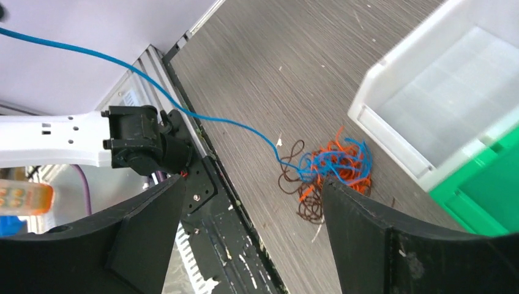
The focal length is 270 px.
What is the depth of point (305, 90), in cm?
38.9
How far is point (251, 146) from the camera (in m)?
0.41
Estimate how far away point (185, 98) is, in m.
0.52
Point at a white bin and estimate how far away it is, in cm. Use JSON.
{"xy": [435, 109], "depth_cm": 29.8}
